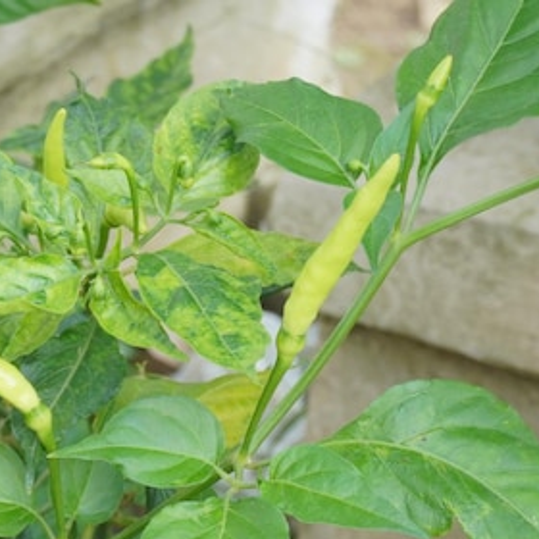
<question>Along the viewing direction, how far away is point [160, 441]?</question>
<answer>21.8 inches</answer>
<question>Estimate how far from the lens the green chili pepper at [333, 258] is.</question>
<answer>21.1 inches</answer>
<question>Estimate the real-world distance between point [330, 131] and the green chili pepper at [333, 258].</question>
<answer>2.8 inches</answer>
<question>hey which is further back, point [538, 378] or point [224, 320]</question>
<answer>point [538, 378]</answer>
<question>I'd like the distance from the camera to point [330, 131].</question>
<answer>23.6 inches</answer>
